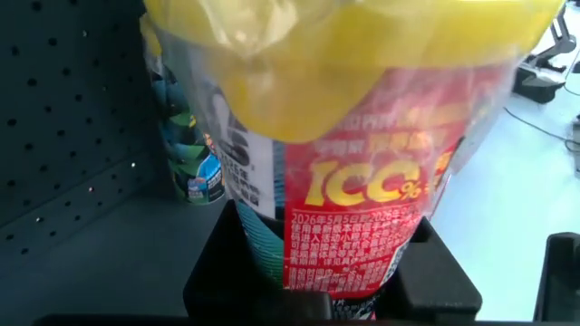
Question: Along the viewing direction, how far away is the surface at (35,255)? Use cm. Return JSON.
Answer: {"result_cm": 29.3}

Question: Estimate how far from the lens the surface at (144,200) is. Use cm. Return JSON.
Answer: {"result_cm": 36.0}

Question: What's the straight distance from the surface at (35,255) over to the surface at (96,57)? Use cm. Return JSON.
Answer: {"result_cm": 20.5}

Question: What depth does the camera see the surface at (21,184) at? Use cm. Return JSON.
Answer: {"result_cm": 25.9}

Question: Estimate the camera's range to the surface at (24,110). Use cm. Return JSON.
Answer: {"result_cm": 23.7}

